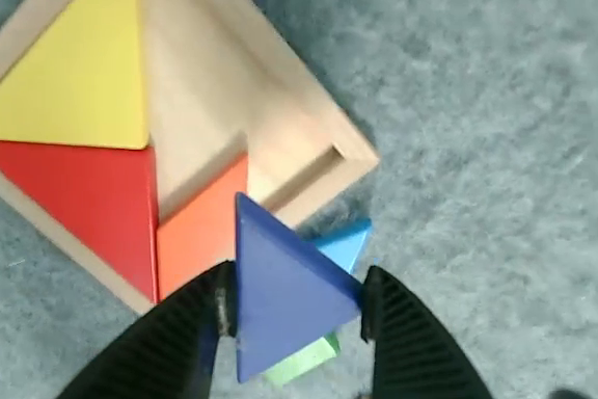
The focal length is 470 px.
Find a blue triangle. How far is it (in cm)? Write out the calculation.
Position in the image: (297, 295)
Opposite edges: (238, 287), (361, 286)
Apparent size = √((361 - 238)² + (287 - 286)²) = 123 px
Physical size ≈ 3.1 cm
Distance from the camera = focal length · physical size / apparent size = 470 · 3.1 / 123 = 11.8 cm
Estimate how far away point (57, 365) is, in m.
0.226
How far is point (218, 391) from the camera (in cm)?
23.0
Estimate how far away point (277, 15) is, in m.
0.162
